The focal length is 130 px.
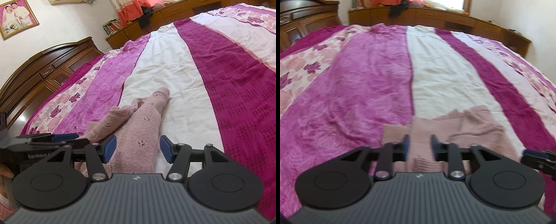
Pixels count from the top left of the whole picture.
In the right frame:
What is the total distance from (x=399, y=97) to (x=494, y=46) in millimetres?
1206

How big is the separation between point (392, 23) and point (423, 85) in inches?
78.67

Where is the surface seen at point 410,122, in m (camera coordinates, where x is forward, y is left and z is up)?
(0.303, 0.024, -0.040)

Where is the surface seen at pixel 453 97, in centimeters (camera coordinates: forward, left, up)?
(38.0, -10.1, 2.7)

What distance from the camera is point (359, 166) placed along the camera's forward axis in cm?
6.1

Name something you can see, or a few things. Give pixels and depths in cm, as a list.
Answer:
- wooden cabinets (435, 19): 186.5 cm

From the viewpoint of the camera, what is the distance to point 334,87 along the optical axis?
343 mm

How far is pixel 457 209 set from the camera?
37mm

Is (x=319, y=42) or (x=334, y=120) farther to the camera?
(x=319, y=42)

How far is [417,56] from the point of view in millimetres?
562

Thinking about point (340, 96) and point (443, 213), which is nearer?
point (443, 213)

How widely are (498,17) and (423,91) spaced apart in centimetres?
324.3

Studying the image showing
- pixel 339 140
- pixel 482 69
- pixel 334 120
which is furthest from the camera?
pixel 482 69

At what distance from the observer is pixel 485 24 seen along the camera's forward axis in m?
1.88

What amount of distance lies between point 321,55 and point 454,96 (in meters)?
0.66

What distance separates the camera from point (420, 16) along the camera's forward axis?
5.913 ft

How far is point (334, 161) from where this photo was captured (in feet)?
0.20

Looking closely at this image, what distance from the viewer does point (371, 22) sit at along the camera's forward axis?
173.3 centimetres
